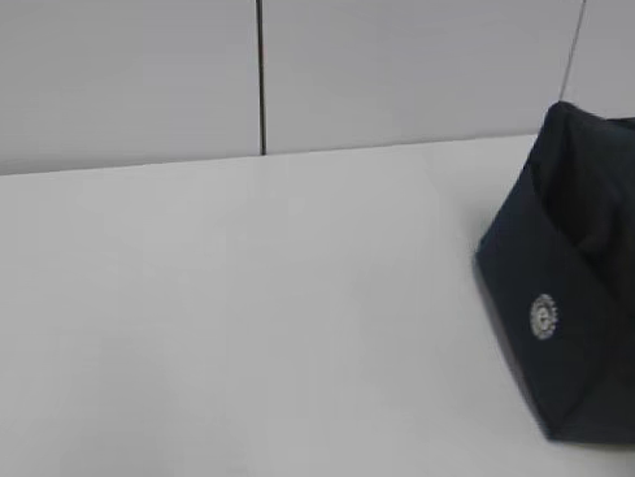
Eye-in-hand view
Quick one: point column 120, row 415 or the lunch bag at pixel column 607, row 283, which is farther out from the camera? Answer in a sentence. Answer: For the lunch bag at pixel column 607, row 283 versus point column 120, row 415, the deeper object is point column 120, row 415.
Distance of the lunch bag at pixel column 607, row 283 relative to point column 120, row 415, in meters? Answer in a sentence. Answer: Point column 120, row 415 and the lunch bag at pixel column 607, row 283 are 0.366 meters apart.
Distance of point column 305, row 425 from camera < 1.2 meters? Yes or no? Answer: yes
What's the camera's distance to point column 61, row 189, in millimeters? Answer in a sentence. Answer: Measured from the camera, point column 61, row 189 is 738 millimeters away.
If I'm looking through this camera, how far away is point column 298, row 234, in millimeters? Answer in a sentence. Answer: The range from the camera to point column 298, row 234 is 678 millimeters.
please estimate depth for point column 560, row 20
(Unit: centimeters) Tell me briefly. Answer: The depth of point column 560, row 20 is 74.4 centimeters.
